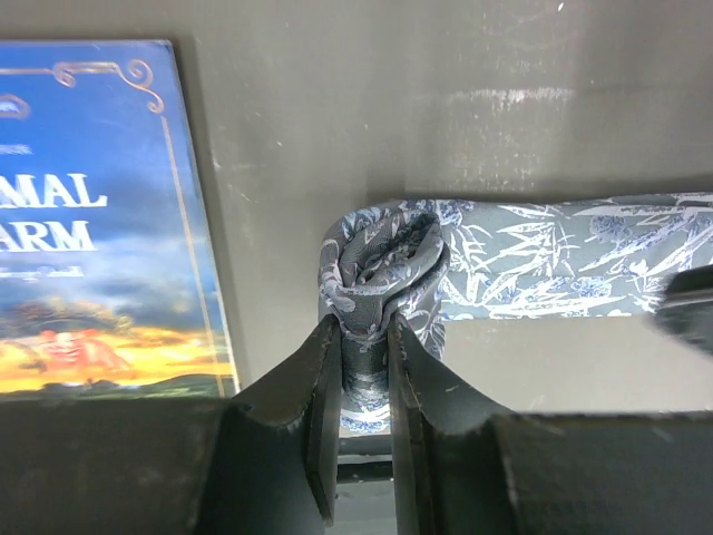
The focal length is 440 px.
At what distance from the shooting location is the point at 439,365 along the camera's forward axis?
99mm

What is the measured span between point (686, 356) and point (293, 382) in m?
0.244

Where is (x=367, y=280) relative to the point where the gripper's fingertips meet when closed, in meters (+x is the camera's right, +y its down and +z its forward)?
(0.001, -0.015, -0.012)

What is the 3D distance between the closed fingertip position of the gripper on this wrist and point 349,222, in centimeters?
3.6

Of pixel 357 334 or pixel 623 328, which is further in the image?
pixel 623 328

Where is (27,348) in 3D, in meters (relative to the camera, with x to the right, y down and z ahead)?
(-0.156, 0.037, 0.200)

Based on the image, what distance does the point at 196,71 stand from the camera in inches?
6.18

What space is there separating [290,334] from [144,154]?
4.09 inches

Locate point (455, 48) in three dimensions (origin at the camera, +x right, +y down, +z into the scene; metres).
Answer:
(0.034, -0.080, 0.157)

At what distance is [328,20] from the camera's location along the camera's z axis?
15.1 centimetres

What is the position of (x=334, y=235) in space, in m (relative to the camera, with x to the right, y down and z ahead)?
(-0.009, -0.011, 0.149)

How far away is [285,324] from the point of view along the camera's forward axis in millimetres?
213

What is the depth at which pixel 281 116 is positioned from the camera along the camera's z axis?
0.166 metres

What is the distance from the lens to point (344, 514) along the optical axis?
0.942ft

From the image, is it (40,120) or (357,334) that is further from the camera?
(40,120)

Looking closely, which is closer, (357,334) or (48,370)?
(357,334)

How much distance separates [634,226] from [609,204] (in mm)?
15

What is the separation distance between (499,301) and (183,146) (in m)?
0.149

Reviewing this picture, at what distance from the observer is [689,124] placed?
0.572 feet

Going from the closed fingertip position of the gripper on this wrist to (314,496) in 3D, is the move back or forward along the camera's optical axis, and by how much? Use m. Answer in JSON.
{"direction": "back", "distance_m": 0.082}

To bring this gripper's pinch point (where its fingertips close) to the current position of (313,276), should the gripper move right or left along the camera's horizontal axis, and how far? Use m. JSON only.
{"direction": "left", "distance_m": 0.023}

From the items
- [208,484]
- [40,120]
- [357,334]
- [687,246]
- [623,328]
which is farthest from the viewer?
[623,328]

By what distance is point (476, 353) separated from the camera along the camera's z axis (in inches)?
8.98

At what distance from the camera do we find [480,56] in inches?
6.26

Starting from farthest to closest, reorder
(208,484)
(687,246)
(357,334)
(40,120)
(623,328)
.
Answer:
(623,328)
(687,246)
(40,120)
(357,334)
(208,484)

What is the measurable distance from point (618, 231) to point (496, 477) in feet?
0.612

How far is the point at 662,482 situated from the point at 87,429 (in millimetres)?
42
